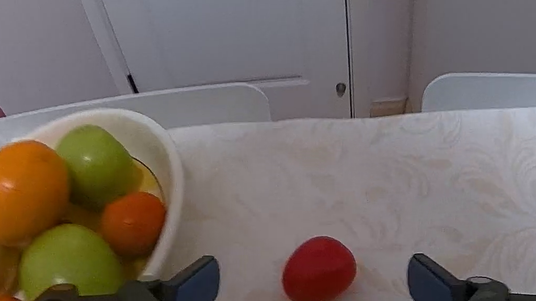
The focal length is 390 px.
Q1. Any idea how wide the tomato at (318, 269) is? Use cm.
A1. 3.6 cm

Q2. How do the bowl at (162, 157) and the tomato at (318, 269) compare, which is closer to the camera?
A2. the tomato

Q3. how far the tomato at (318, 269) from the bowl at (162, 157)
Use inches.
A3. 4.8 in

